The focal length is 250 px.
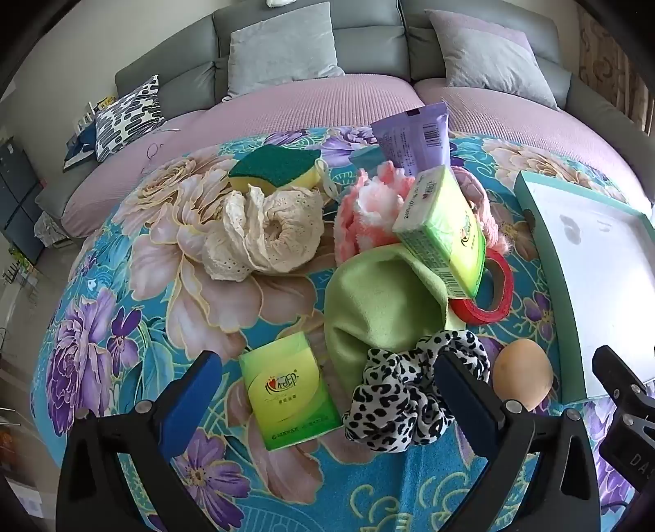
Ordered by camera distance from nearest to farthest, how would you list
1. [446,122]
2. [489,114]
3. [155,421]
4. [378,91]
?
[155,421] < [446,122] < [489,114] < [378,91]

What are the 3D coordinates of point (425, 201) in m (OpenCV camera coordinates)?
(0.046, -0.037, 0.106)

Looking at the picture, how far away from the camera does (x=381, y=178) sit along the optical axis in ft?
0.55

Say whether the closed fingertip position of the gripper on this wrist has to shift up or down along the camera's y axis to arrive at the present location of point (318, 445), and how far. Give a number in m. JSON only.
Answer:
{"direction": "down", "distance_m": 0.062}

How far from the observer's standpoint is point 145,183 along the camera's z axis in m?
0.36

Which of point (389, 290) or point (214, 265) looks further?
point (214, 265)

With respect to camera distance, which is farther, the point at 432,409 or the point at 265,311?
the point at 265,311

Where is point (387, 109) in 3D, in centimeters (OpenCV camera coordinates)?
(11.6, -32.7, 38.5)

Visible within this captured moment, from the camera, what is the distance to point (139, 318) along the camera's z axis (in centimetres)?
19.5

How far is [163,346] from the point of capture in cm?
17.8

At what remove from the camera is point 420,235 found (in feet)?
0.34

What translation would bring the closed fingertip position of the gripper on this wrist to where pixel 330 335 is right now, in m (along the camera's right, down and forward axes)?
(0.002, -0.004, 0.010)

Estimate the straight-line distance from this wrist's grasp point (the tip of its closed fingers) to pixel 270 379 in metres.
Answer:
0.04

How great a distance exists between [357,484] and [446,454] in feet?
0.18

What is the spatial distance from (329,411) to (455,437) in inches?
3.17

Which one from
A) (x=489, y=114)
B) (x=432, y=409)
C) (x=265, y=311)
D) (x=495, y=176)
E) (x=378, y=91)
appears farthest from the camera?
(x=378, y=91)

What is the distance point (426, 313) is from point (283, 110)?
510 mm

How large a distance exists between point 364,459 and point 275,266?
0.456ft

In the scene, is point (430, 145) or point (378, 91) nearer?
point (430, 145)

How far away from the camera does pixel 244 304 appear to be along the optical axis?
191mm

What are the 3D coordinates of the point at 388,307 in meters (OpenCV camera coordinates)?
(0.033, 0.014, 0.128)

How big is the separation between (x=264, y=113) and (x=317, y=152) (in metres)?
0.33

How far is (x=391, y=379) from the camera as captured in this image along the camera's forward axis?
0.10m

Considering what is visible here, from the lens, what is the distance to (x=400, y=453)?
0.12m

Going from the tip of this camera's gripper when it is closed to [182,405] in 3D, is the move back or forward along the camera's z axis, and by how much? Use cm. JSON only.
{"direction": "back", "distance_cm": 6.5}

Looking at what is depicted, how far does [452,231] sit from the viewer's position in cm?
10.8

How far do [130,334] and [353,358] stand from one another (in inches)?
8.38
